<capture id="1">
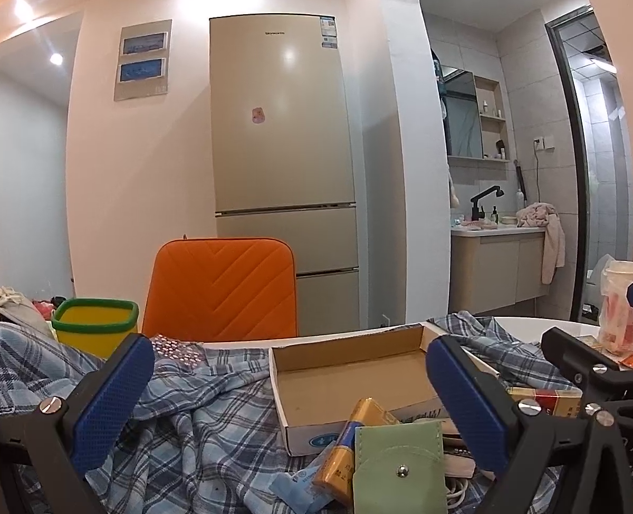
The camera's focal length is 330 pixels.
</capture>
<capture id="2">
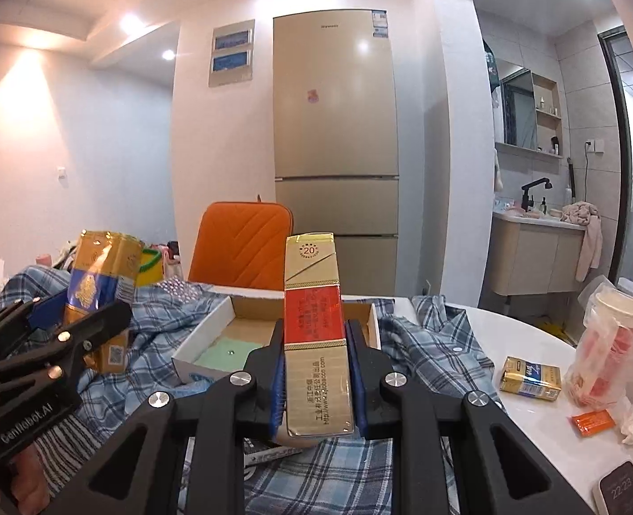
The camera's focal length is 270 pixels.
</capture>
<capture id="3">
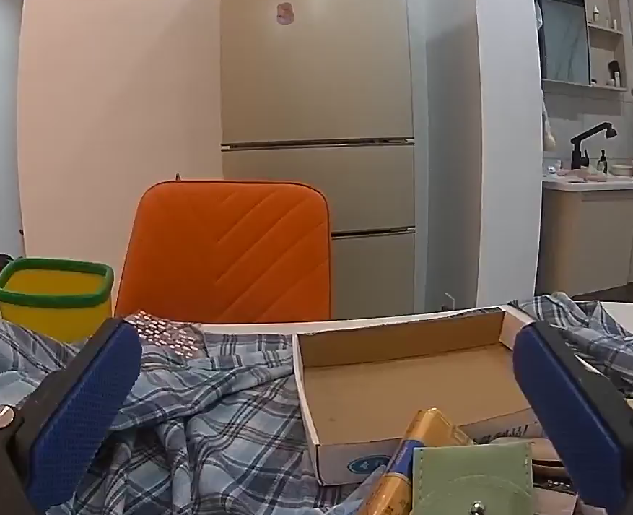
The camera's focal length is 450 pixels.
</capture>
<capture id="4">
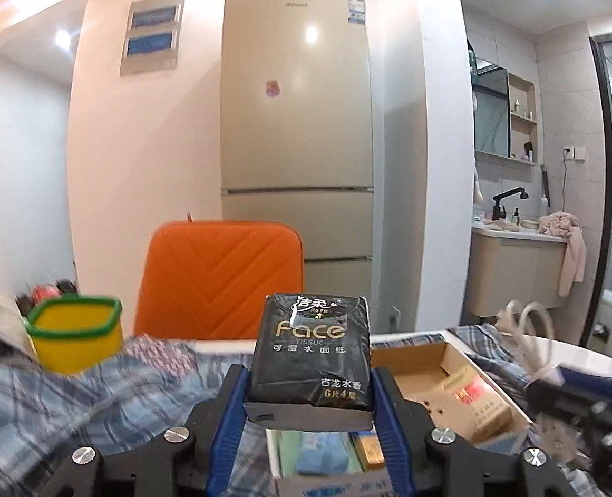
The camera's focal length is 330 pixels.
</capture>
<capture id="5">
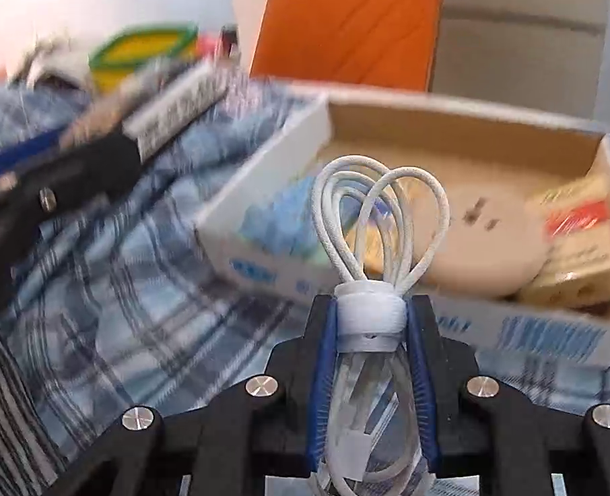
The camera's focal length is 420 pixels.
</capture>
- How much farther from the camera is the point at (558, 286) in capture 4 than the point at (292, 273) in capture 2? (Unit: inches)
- 51.8 inches
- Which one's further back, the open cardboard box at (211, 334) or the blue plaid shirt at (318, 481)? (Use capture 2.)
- the open cardboard box
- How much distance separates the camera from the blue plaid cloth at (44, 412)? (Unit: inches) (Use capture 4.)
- 6.2 inches
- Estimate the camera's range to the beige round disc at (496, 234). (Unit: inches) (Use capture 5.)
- 7.8 inches
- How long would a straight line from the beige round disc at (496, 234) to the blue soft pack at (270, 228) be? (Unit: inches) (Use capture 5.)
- 4.9 inches
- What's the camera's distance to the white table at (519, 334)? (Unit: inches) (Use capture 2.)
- 14.4 inches
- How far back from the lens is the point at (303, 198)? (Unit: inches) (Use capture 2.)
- 44.9 inches
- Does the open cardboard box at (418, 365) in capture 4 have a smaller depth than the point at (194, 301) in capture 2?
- yes
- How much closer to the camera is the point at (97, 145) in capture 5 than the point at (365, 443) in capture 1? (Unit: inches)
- 3.7 inches
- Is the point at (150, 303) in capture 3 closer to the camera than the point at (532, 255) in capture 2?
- yes
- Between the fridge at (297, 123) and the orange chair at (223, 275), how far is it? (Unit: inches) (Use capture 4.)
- 26.6 inches
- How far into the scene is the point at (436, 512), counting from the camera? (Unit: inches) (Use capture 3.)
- 8.0 inches
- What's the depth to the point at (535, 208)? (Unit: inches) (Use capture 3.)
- 53.1 inches
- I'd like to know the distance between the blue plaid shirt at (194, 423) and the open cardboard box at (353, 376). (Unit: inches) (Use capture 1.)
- 8.6 inches
